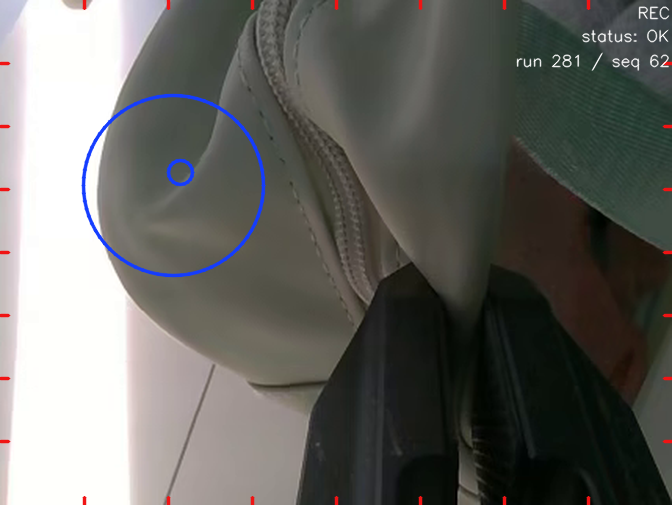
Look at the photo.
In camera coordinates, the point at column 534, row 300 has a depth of 7.3 cm.
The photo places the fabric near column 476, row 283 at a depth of 7.5 cm.
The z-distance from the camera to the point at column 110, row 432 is 30.4 cm.
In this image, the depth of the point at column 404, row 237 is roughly 8.2 cm.
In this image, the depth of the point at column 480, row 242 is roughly 7.5 cm.
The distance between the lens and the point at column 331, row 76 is 9.0 cm.
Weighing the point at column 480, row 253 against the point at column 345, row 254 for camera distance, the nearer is the point at column 480, row 253.
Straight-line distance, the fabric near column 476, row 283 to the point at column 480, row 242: 0.5 cm.
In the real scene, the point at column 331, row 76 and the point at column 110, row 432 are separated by 26.3 cm, point to point.
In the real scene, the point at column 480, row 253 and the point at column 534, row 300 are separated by 0.9 cm, point to point.
